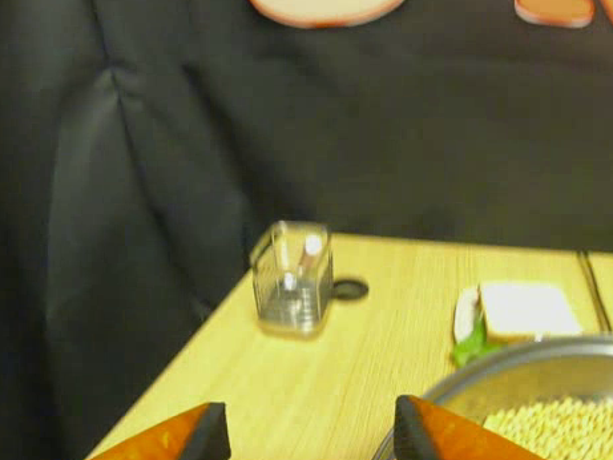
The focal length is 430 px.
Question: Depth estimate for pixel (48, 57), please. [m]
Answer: Estimated at 0.585m.

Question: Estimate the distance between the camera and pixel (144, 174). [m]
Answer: 0.795m.

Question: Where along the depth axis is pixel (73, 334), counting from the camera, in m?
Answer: Its depth is about 0.674m.

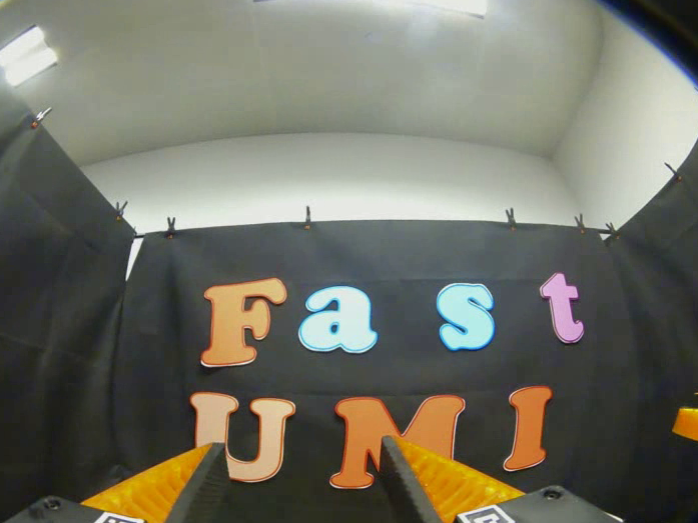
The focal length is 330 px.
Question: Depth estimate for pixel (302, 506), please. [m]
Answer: Estimated at 0.488m.

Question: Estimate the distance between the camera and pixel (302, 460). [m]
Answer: 0.543m.

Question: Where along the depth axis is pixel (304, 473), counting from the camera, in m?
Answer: Its depth is about 0.528m.

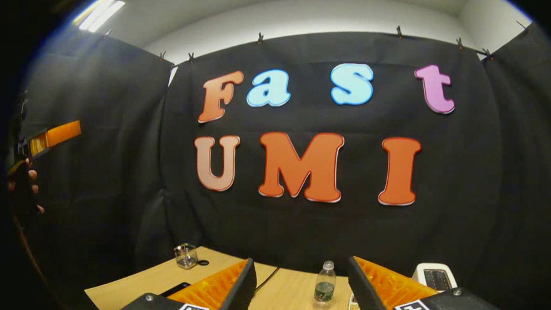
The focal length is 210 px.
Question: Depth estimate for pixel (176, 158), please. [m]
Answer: Estimated at 1.061m.

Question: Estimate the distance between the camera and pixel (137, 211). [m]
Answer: 0.924m.

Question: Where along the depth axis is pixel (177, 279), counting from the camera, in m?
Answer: Its depth is about 0.573m.

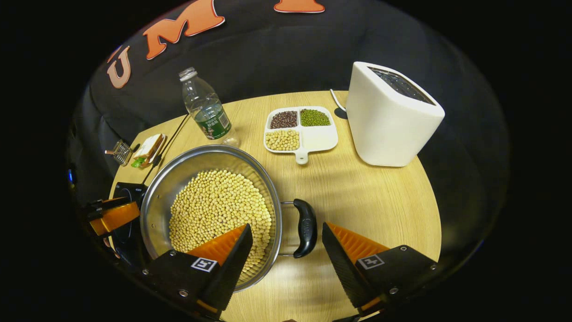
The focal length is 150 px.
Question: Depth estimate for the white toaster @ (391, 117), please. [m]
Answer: Estimated at 0.156m.

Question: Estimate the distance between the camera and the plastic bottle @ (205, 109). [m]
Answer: 0.217m.

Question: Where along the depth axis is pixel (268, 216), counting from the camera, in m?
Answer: Its depth is about 0.213m.

